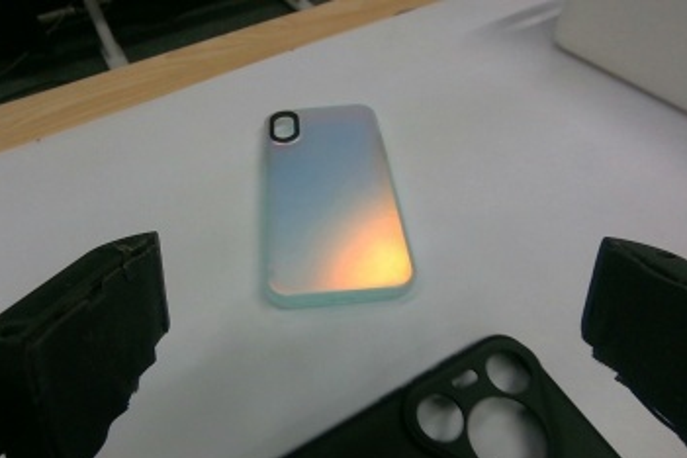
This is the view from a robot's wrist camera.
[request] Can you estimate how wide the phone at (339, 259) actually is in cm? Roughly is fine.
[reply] 7 cm
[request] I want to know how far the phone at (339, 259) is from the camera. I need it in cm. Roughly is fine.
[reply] 22 cm
